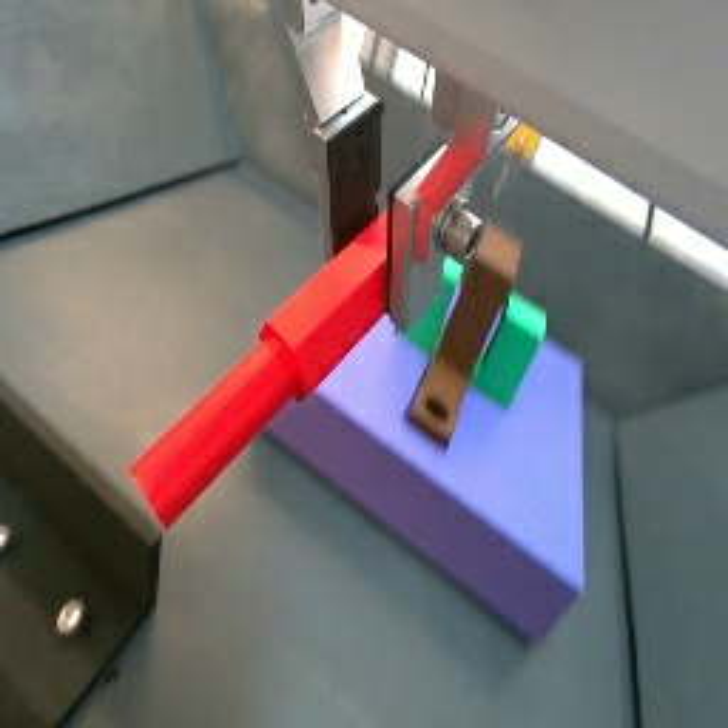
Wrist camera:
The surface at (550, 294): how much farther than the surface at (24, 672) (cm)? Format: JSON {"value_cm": 31.6}
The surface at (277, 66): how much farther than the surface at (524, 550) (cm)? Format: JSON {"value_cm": 29.5}
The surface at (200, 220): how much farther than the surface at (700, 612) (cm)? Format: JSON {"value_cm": 17.7}
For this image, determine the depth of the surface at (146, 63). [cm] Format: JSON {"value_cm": 50.0}
